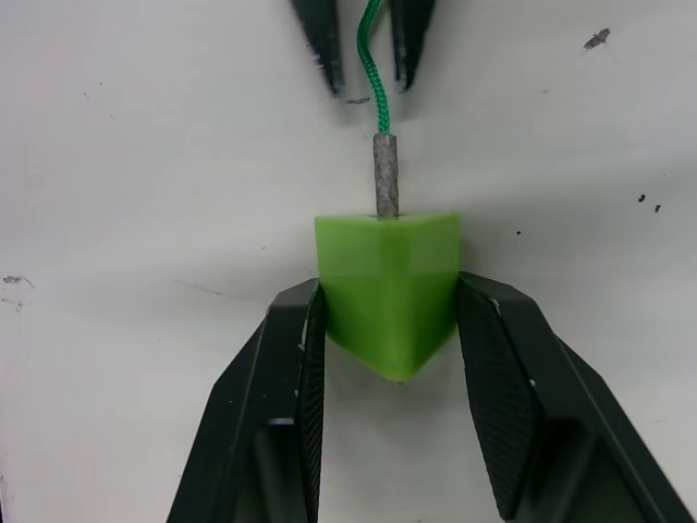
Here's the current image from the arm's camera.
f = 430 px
the lime green block at [389, 289] depth estimate: 8.0 centimetres
point-to-point distance the point at [113, 100]–the lime green block at [389, 289]: 8.5 centimetres
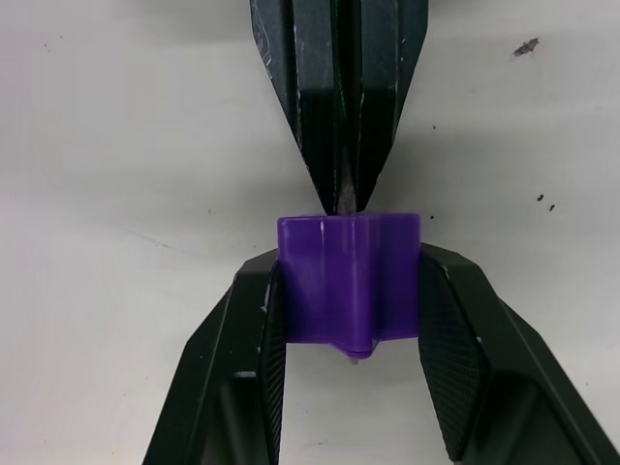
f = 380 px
the purple plastic cube at [349, 275] depth estimate: 7.8 centimetres
point-to-point distance the purple plastic cube at [349, 275]–the point at [526, 109]: 6.9 centimetres
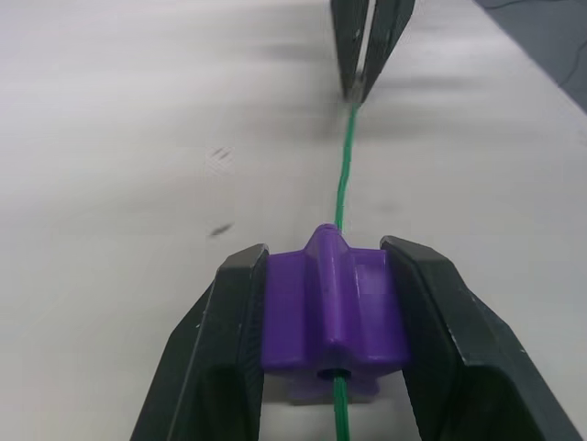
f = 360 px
the point at [369, 316] depth estimate: 7.5 centimetres
point-to-point distance the point at [213, 295]–the purple block at [333, 308]: 2.3 centimetres
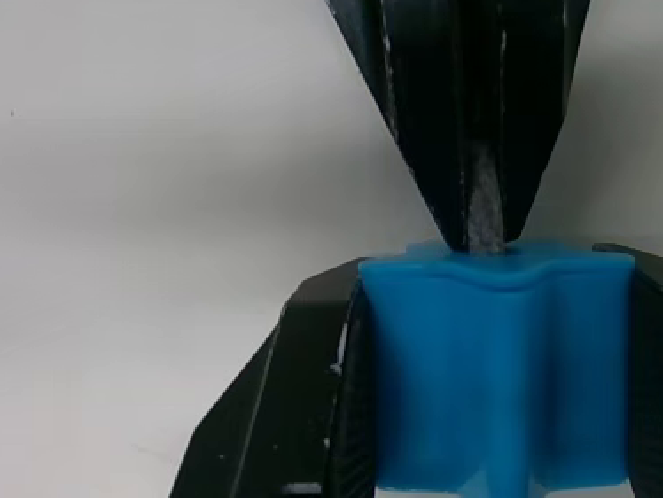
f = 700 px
the point at [135, 140] depth estimate: 10.8 centimetres
point-to-point distance the point at [364, 38]–the blue star-shaped block at [497, 373]: 4.0 centimetres
